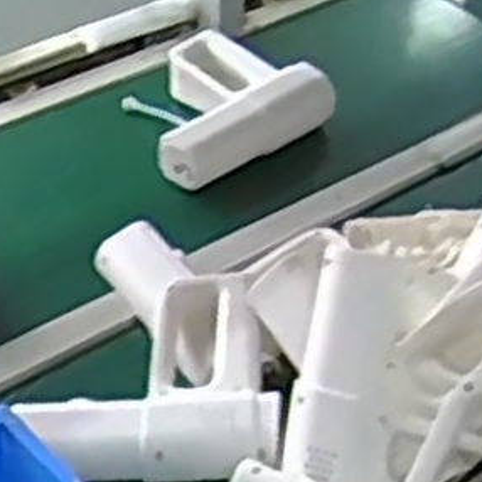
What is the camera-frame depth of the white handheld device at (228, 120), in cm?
145.3
